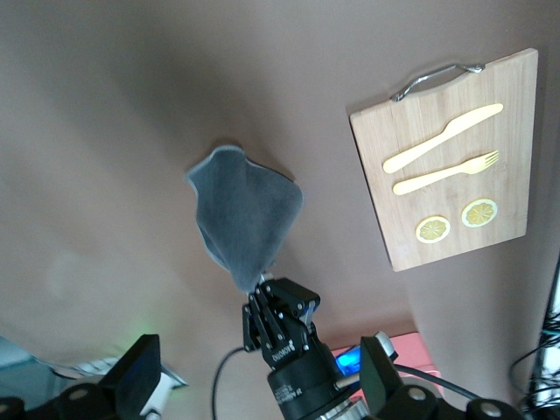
From where the picture was taken, pixel [382, 276] is about 0.672 metres away.
From the viewpoint of this photo, the cloth at [248, 214] is 0.515 metres away.
In this photo, of pixel [391, 148] and pixel [444, 271], the more distant one is pixel [444, 271].
